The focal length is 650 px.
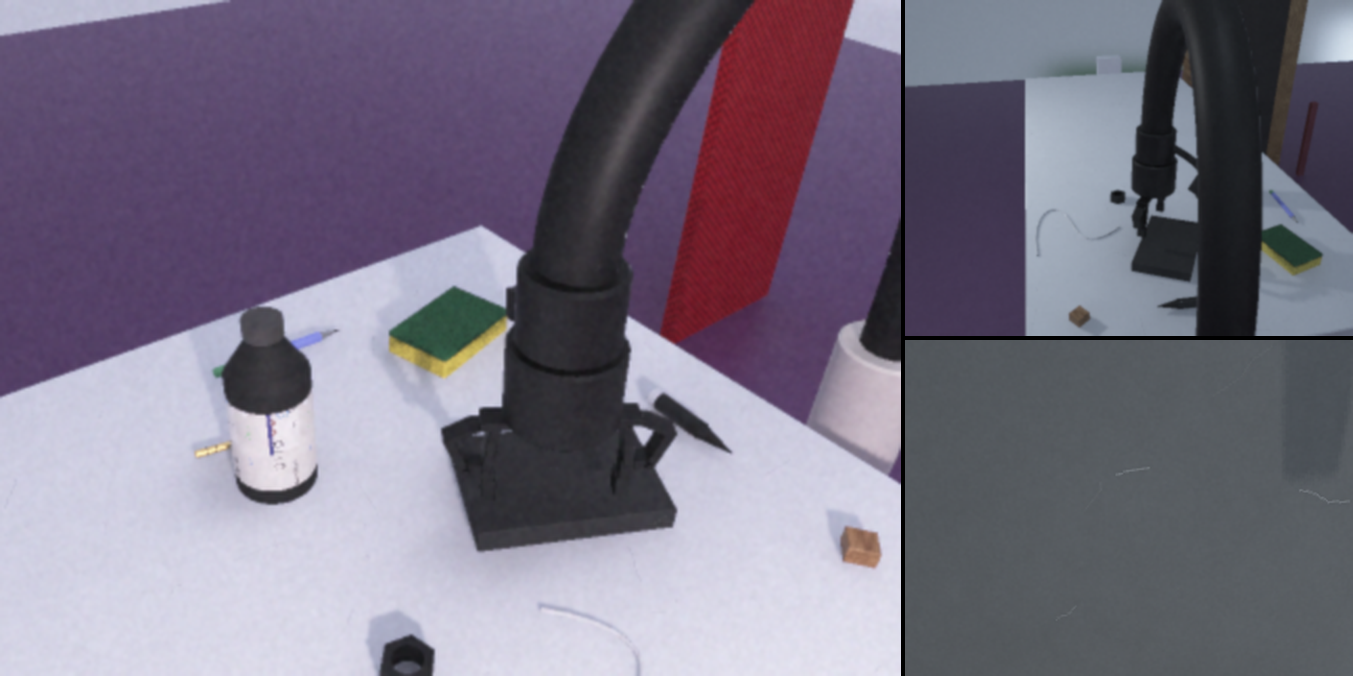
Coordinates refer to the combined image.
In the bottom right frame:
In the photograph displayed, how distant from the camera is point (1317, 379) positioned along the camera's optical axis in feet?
0.386

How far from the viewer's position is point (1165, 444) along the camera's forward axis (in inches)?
4.67

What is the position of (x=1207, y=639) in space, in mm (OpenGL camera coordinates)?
(16, -27, -134)

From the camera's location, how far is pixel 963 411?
0.113 metres

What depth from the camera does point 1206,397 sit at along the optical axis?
0.383 feet

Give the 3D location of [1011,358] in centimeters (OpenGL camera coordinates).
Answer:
(-2.0, 2.5, -11.1)

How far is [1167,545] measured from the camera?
0.412 ft

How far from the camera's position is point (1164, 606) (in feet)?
0.427

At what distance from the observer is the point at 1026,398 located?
0.114 metres

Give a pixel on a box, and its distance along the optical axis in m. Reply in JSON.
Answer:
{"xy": [1129, 451], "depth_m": 0.119}

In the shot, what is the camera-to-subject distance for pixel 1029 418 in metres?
0.115
